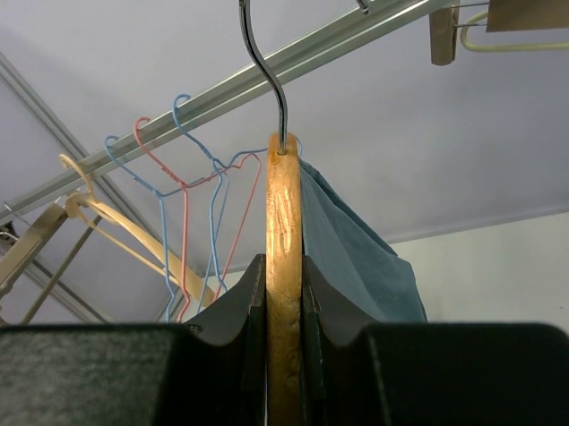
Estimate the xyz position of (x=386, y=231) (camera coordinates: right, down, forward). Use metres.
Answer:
(0.241, 0.043, 0.826)

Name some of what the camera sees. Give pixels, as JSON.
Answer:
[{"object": "wooden hanger", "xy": [284, 223]}]

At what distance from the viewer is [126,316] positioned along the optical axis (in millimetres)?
934

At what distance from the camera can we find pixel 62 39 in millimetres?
744

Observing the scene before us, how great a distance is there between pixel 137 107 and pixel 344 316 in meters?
0.844

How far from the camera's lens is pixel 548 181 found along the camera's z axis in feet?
2.133

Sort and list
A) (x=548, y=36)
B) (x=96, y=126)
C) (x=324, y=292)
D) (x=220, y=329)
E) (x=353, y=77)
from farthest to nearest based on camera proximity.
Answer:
1. (x=96, y=126)
2. (x=353, y=77)
3. (x=548, y=36)
4. (x=324, y=292)
5. (x=220, y=329)

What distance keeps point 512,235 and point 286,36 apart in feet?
1.853

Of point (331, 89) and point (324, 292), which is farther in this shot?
point (331, 89)

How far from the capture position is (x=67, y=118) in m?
0.882

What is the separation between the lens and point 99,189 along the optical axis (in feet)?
3.167

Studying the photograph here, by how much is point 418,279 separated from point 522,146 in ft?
1.016

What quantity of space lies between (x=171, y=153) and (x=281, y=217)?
81.2 cm

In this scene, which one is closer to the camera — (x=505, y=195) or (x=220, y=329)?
(x=220, y=329)

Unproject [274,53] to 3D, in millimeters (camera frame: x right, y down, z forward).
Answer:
(-9, -150, 329)

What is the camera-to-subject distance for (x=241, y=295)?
3.86 inches

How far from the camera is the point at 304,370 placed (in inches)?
3.81

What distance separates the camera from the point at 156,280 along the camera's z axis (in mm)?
1049
